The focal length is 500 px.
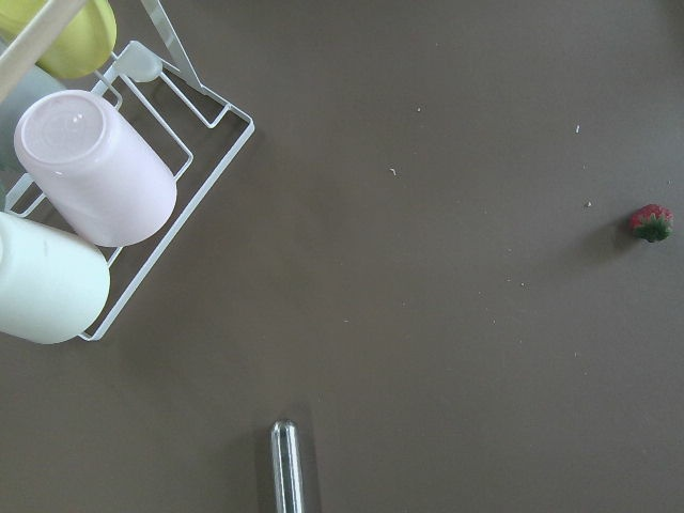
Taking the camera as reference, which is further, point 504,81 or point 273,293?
point 504,81

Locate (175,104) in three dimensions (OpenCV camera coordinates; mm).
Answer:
(-147, -137, 438)

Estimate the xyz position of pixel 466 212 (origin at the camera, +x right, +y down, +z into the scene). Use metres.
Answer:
(0.109, -0.042, 0.437)

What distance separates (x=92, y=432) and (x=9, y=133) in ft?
0.768

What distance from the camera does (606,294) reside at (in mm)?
431

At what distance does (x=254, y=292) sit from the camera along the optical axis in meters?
0.418

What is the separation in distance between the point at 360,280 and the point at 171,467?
21.3 cm

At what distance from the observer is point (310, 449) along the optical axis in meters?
0.401

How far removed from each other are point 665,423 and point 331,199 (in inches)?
13.39

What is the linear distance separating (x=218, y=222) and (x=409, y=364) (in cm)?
20.2

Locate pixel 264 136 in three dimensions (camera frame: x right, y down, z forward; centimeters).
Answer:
(-6.9, -10.9, 43.9)

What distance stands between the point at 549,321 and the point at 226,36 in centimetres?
38.2

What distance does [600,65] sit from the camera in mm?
464

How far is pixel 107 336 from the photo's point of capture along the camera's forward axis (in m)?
0.407

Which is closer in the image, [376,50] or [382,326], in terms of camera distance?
[382,326]

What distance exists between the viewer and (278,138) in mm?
439

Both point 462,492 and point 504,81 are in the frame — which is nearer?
point 462,492

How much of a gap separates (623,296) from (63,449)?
1.579 feet

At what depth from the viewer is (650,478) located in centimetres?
40.9

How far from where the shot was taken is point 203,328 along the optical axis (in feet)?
1.350

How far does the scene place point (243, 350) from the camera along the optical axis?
41.0 centimetres
